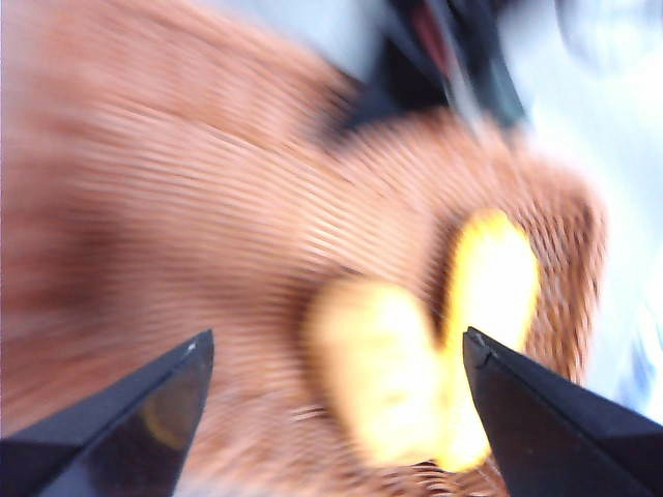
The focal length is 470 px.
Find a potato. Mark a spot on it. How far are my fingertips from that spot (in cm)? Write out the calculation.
Where the fingertips would meet: at (338, 344), depth ≈ 13.3 cm
Potato: at (369, 347), depth ≈ 22.1 cm
Ahead = object depth - fingertip depth = 22.1 - 13.3 = 8.8 cm
Right of the fingertips ≈ 1.4 cm
Down from the fingertips ≈ 1.9 cm
Total distance = sqrt(ahead^2 + right^2 + down^2) = sqrt(8.8^2 + 1.4^2 + 1.9^2) = 9.1 cm
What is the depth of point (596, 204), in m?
0.282
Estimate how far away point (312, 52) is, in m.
0.226
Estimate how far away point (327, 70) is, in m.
0.225
